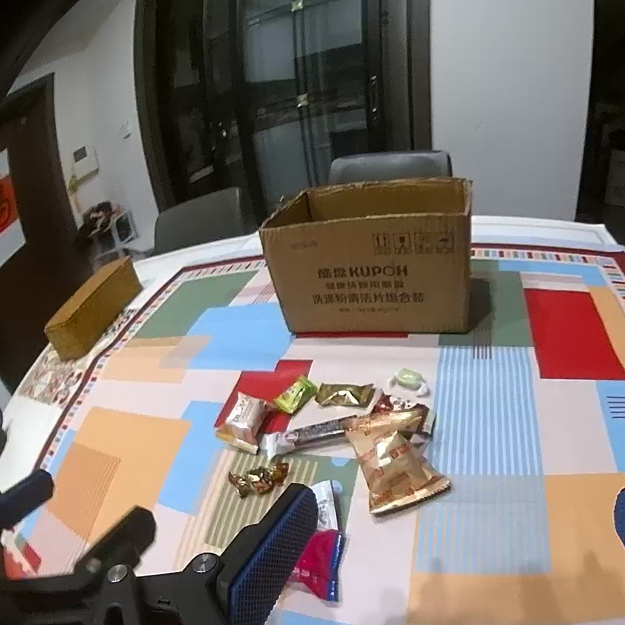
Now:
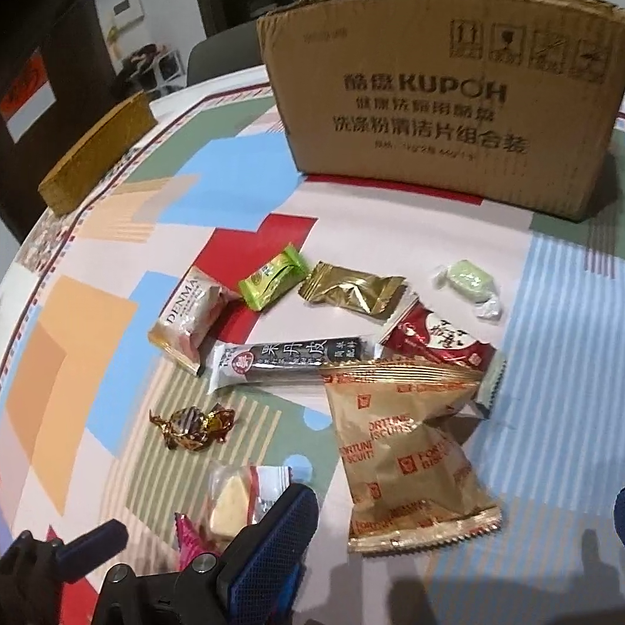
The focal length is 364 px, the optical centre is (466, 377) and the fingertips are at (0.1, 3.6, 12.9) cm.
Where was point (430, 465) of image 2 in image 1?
[405, 452]
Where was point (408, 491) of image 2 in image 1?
[396, 468]
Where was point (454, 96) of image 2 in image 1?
[380, 276]
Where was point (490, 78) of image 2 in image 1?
[397, 263]
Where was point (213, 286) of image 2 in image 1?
[260, 400]
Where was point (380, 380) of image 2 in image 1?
[373, 423]
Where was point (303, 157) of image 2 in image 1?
[293, 322]
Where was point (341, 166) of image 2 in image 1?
[319, 326]
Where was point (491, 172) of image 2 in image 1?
[408, 316]
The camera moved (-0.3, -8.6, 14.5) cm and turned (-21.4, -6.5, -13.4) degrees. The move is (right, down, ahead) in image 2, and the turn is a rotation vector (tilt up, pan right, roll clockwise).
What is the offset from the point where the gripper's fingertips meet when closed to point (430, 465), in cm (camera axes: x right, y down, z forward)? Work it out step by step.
Same point in image 1: (405, 452)
Lens distortion: small
With the camera's turn undone = (405, 452) rotated by (21.4, 6.5, 13.4) degrees = (447, 304)
Disparity in y = 304 − 465 = -161 px
Pixels from centre = 304 − 377 = -73 px
Depth = (focal length × move down − pixels from centre × move ahead) / disparity = (364 × (-8.6) − (-73) × 14.5) / (-161) = (-3130.4 − (-1058.5)) / (-161) = -2071.9 / (-161) = 12.9 cm
Right of the camera = (x − centre x) × depth / focal length = (430 − 466) × 12.9 / 364 = -1.3 cm
Down from the camera = (y − centre y) × depth / focal length = (465 − 377) × 12.9 / 364 = 3.1 cm
Offset = (right, down, depth) − fingertips = (-1.3, 3.1, 12.9) − (0.1, 3.6, 12.9) = (-1.4, -0.5, 0.0) cm
Between the fingers? yes
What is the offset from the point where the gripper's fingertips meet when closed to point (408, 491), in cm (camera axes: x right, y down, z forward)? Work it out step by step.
Same point in image 1: (396, 468)
Lens distortion: small
With the camera's turn undone = (396, 468) rotated by (21.4, 6.5, 13.4) degrees = (436, 317)
Disparity in y = 317 − 491 = -174 px
Pixels from centre = 317 − 377 = -60 px
Depth = (focal length × move down − pixels from centre × move ahead) / disparity = (364 × (-8.6) − (-60) × 14.5) / (-174) = (-3130.4 − (-870)) / (-174) = -2260.4 / (-174) = 13.0 cm
Right of the camera ≈ -2.2 cm
Down from the camera ≈ 4.3 cm
Offset = (right, down, depth) − fingertips = (-2.2, 4.3, 13.0) − (0.1, 3.6, 12.9) = (-2.3, 0.7, 0.1) cm
Between the fingers? maybe
